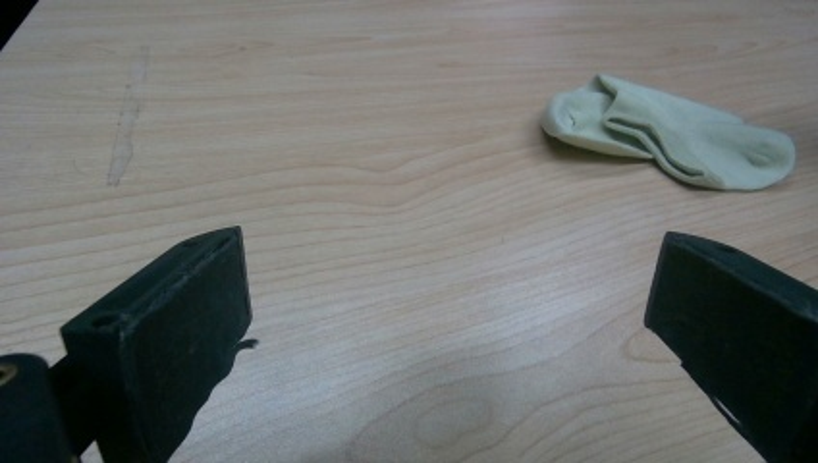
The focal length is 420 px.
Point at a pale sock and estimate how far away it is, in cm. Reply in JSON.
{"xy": [674, 136], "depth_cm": 22.7}
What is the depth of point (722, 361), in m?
0.073
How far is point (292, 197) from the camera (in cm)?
18.9
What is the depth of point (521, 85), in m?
0.283
